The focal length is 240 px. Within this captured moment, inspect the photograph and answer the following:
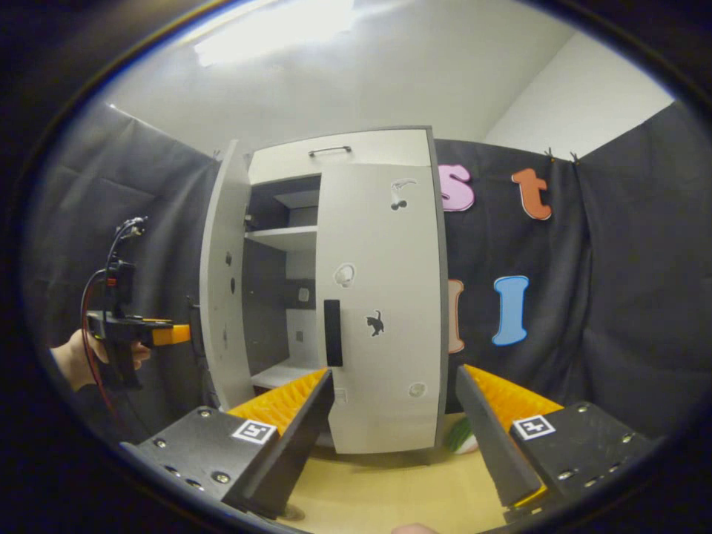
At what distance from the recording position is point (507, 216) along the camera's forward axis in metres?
0.823

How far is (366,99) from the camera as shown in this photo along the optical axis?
1.585m

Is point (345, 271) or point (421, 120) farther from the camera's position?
point (421, 120)

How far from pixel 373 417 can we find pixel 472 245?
760 millimetres

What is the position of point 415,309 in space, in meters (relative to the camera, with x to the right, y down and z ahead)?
(0.120, 0.098, 0.464)

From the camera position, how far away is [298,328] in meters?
0.847

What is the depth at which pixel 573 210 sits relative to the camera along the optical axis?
0.747m

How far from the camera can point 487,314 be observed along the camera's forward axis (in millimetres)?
817

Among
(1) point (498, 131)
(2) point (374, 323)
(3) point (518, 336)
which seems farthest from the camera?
(1) point (498, 131)

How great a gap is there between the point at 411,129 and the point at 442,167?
37.8 cm

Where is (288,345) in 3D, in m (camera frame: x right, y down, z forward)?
(-0.269, 0.335, 0.846)

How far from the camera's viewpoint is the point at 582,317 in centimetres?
69.5

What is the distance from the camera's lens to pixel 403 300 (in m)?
0.466

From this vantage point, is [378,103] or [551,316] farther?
[378,103]

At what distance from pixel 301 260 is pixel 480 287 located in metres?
0.696

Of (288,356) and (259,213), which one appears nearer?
(259,213)

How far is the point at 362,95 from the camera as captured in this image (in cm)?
154.2

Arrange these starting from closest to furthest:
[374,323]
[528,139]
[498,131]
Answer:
1. [374,323]
2. [528,139]
3. [498,131]

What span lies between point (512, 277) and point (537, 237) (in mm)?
244

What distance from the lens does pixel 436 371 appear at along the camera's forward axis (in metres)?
0.448

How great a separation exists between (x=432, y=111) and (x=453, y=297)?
1.999 meters

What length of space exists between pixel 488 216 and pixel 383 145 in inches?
21.66

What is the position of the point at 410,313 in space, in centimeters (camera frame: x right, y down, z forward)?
(10.9, 10.7, 46.3)
